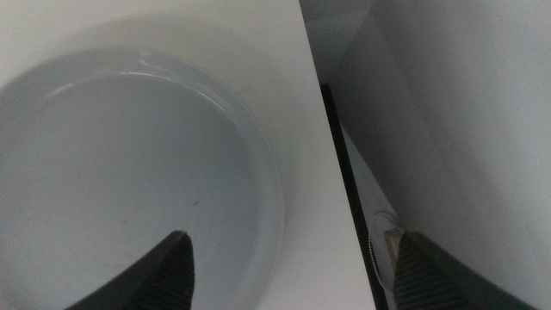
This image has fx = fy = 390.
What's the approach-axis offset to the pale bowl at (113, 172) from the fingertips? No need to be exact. roughly 11 cm
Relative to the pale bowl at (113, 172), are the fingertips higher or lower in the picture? lower
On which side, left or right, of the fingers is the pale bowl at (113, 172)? left
